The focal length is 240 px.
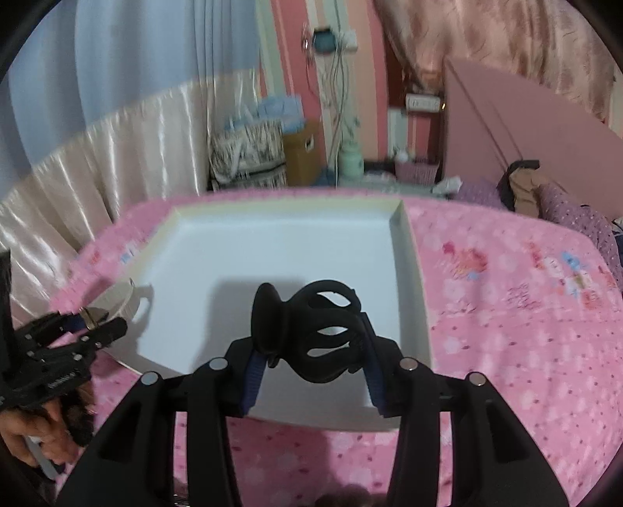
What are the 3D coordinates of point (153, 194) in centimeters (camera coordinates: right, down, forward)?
(-43.6, -17.1, 54.2)

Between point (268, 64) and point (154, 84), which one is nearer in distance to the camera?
point (154, 84)

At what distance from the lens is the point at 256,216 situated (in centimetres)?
31.5

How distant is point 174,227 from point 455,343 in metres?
0.392

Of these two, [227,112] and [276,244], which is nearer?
[276,244]

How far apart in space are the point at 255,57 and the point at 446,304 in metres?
1.139

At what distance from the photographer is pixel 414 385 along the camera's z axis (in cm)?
6.4

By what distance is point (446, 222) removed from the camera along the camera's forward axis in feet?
0.903

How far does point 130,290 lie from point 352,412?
0.769 ft

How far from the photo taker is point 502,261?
21.7cm

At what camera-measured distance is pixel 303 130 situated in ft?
2.695

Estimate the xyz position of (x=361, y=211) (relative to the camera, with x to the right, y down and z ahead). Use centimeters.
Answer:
(6.2, -5.7, 29.4)

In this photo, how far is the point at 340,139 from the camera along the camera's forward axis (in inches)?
38.78

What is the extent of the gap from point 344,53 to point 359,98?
0.701ft

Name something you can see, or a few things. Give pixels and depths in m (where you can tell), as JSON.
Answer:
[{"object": "pink board", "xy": [506, 128]}, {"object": "watch strap", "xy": [116, 298], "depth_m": 0.194}]

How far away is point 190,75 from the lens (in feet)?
1.391

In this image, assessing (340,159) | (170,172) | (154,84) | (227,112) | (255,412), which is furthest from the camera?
(340,159)

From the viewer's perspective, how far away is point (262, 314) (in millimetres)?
100
